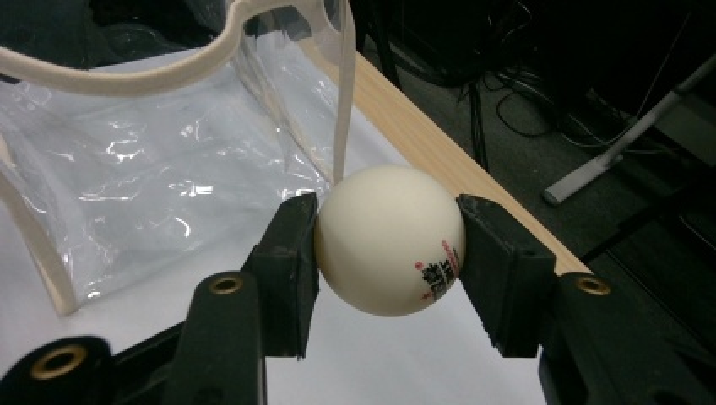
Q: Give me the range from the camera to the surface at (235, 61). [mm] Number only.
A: 429
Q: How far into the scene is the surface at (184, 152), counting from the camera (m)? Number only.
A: 0.362
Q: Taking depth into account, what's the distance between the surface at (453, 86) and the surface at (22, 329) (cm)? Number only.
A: 161.3
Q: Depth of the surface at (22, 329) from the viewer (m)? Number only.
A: 0.250
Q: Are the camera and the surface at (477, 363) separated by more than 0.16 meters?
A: Yes.
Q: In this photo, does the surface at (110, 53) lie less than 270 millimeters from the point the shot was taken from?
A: No.
